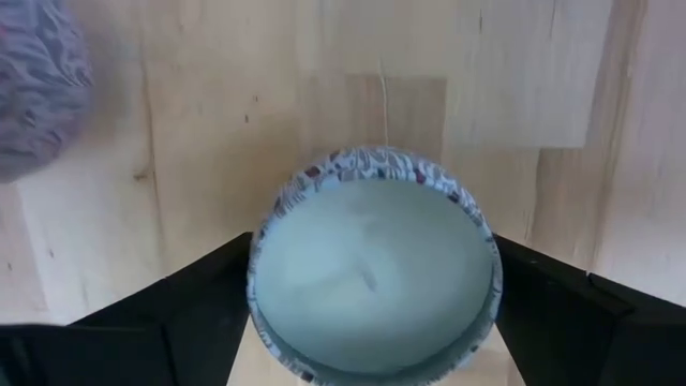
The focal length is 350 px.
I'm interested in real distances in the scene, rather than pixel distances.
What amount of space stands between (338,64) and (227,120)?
37mm

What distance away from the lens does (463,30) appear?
0.098 metres

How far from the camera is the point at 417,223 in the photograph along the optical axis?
0.082 metres

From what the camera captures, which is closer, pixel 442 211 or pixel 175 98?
pixel 442 211

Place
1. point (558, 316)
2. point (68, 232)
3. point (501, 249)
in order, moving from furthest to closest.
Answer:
point (68, 232)
point (501, 249)
point (558, 316)

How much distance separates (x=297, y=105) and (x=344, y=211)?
0.040 metres

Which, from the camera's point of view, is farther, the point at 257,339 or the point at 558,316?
the point at 257,339

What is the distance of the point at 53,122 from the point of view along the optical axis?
0.081 metres

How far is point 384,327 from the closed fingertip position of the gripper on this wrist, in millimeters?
25

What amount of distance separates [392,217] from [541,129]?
0.059 meters

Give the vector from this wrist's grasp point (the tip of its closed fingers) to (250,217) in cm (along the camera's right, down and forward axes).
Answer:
(-4.0, -1.1, 0.4)

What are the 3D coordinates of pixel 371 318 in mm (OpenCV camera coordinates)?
(8, 32, 90)

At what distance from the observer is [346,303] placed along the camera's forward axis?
8.9cm

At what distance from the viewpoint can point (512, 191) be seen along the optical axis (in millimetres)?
110

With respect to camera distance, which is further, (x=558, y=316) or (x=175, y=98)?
(x=175, y=98)

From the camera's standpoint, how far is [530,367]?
8.1 cm

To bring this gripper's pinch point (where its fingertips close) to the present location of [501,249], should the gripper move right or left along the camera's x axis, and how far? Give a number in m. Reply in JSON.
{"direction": "right", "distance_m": 0.031}

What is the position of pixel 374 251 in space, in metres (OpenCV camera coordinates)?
(0.008, 0.014, 0.085)

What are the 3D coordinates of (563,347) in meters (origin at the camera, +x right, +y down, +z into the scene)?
(0.045, 0.031, 0.070)

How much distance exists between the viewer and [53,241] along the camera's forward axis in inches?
4.55

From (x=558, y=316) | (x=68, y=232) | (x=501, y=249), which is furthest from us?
(x=68, y=232)

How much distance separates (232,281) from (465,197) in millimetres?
59

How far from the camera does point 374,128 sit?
10.5 centimetres

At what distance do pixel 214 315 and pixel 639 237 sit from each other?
13.3 centimetres

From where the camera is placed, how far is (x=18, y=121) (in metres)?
0.074

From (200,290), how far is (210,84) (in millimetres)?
61

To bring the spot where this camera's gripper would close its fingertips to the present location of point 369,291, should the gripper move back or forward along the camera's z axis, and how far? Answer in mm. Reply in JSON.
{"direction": "back", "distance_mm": 21}
